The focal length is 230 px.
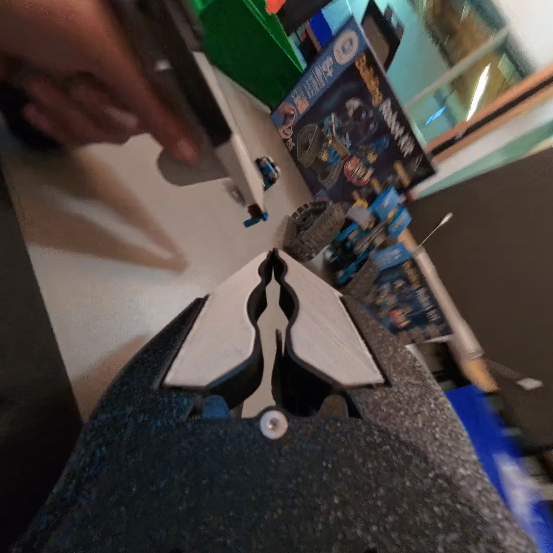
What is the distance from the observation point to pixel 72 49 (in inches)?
4.17

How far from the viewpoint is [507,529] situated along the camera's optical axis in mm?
41

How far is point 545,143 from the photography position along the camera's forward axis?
2.82m

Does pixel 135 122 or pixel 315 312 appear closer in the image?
pixel 315 312

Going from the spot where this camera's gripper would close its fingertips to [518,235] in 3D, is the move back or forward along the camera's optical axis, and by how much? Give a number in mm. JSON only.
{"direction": "forward", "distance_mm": 248}

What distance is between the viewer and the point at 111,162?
0.634 feet

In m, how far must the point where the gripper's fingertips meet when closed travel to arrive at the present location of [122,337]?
0.11

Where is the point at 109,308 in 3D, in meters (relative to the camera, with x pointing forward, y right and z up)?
(0.150, -0.108, -0.021)

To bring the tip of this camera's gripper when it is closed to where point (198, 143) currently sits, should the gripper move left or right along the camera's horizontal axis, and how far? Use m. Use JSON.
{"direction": "left", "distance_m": 0.048}

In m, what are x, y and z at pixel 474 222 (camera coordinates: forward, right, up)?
(0.424, 0.362, 0.099)

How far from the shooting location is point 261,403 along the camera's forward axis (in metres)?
0.20

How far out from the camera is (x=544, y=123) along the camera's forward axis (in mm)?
2660

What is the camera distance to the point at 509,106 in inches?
43.75

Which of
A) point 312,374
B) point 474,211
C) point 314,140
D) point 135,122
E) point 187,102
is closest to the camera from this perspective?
point 312,374

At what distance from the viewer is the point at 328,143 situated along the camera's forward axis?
0.49 meters

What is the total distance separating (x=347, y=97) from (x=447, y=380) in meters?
2.44

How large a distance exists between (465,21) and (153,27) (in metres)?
4.84

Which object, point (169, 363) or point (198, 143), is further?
point (198, 143)

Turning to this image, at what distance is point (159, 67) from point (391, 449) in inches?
6.89

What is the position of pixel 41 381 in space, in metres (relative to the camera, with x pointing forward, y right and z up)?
(0.105, -0.106, -0.047)

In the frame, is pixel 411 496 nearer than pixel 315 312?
Yes

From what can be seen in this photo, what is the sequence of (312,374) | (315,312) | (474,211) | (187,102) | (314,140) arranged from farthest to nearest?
(314,140), (474,211), (187,102), (315,312), (312,374)

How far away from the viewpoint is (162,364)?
6.9 centimetres

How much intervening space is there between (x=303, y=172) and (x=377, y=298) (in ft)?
1.09

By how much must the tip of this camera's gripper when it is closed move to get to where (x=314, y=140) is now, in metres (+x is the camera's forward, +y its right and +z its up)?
(0.358, 0.084, 0.283)

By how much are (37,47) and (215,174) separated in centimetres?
9.2

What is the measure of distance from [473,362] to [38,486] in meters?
0.52
